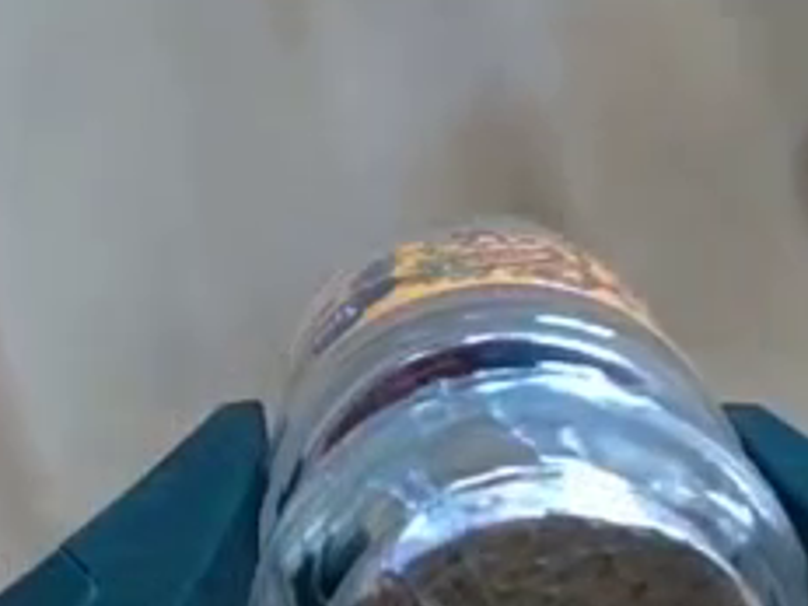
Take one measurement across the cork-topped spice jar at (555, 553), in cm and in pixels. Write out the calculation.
Actual size ≈ 3.6 cm
Opposite edges: (264, 553), (799, 553)
Apparent size = 799 − 264 = 535 px
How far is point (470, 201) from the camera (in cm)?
25.6
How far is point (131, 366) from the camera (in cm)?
24.6
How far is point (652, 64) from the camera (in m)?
0.26
